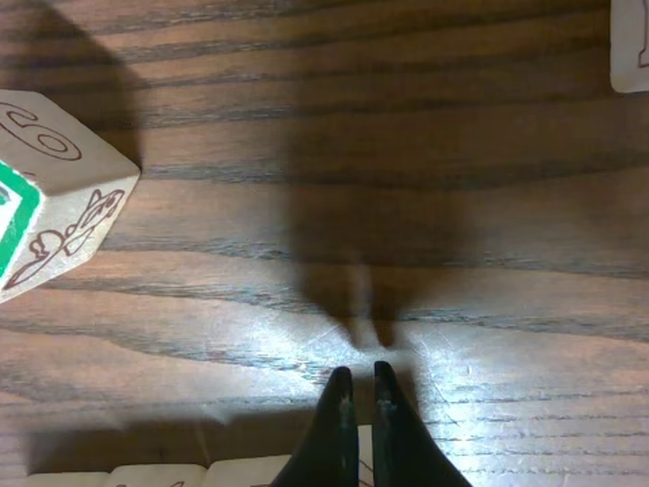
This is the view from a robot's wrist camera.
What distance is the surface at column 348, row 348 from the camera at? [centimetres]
Somewhere near 10.9 cm.
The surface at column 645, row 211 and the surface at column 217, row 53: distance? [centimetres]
~9.7 cm
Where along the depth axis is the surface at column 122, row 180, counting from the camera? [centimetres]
Roughly 9.8 cm.
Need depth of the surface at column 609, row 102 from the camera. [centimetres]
Estimated at 8.4 cm.
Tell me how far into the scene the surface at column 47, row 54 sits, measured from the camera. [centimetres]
About 10.0 cm from the camera.
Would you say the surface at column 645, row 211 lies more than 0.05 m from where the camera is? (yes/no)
yes
